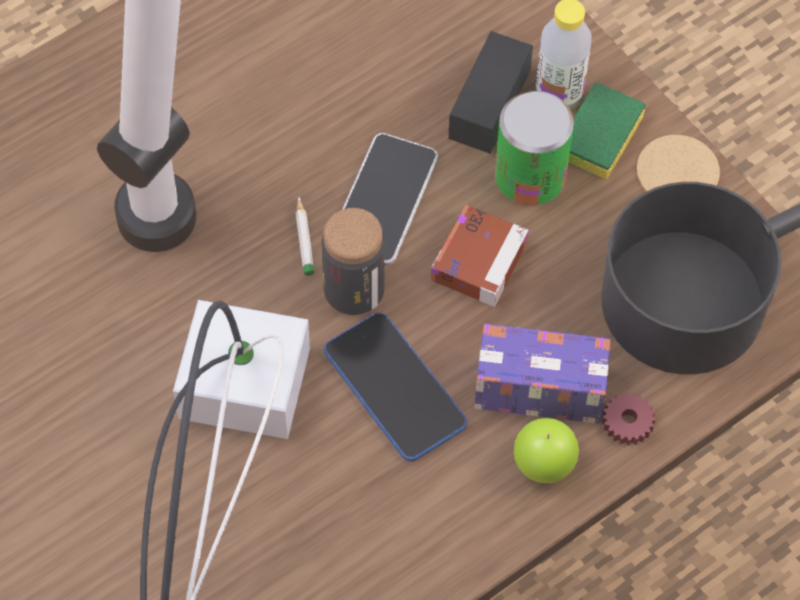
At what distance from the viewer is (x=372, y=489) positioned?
212.2cm

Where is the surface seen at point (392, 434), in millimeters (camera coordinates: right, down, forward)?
(-7, 131, 2141)

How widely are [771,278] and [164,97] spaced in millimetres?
626

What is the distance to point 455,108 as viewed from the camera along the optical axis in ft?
7.466

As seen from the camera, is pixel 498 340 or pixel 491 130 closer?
pixel 498 340

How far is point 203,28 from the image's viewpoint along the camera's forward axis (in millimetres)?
2380

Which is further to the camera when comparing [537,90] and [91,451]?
[537,90]

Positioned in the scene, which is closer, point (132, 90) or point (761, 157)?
point (132, 90)

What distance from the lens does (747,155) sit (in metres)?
3.111

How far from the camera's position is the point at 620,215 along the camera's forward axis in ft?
7.089

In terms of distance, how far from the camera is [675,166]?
2.296m

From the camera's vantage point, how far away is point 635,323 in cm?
213.4

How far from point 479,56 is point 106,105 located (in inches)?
15.72

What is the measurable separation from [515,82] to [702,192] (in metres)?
0.241

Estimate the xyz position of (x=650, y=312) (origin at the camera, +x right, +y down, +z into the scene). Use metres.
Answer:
(0.253, 0.013, 2.213)

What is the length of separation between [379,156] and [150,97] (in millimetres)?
358

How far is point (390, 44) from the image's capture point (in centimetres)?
237.2
